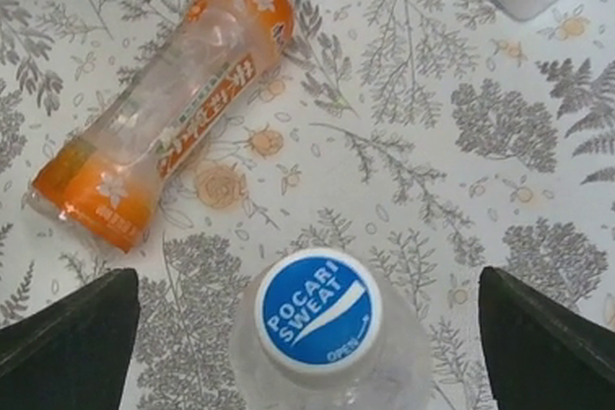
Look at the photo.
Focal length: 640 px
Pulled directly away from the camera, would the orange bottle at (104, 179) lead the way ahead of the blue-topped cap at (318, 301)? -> yes
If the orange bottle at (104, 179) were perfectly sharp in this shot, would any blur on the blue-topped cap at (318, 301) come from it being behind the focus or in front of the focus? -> in front of the focus
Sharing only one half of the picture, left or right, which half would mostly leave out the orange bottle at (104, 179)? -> right
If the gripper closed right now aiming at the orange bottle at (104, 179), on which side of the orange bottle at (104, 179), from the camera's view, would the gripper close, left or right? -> right
